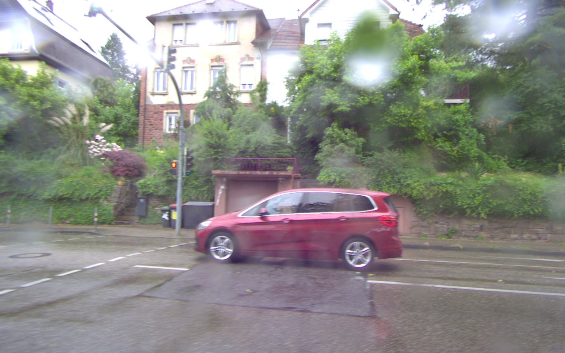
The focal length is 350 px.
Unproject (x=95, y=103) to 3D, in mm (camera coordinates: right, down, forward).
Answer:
(-14086, -5270, 26331)

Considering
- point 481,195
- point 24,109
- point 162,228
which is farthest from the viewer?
point 24,109

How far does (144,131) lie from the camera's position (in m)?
24.9

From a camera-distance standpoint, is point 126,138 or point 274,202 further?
point 126,138

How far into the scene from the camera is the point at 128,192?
17.7 meters

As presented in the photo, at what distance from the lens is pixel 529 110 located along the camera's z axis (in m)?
17.5

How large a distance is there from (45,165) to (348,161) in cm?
1478

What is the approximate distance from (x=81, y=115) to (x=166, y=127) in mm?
5594

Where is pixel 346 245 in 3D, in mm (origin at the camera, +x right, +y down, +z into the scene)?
(1238, 1292, 6921)

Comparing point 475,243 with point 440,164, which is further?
point 440,164

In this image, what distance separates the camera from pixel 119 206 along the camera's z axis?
17153 mm

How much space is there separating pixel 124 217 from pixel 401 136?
13695 mm

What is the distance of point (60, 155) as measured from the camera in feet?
57.8

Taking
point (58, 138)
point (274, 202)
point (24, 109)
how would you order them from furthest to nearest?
point (58, 138) → point (24, 109) → point (274, 202)

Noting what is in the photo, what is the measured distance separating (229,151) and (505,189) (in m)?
11.3

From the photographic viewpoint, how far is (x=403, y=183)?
46.3 ft

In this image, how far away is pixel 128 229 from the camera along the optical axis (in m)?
14.8

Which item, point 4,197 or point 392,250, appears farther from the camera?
point 4,197

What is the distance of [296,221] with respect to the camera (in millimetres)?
7111

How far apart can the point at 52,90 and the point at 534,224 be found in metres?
24.9

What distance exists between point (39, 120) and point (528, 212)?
921 inches

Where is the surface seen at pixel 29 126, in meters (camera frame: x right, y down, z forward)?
(-13.96, -2.65, 19.15)

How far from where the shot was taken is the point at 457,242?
39.5ft
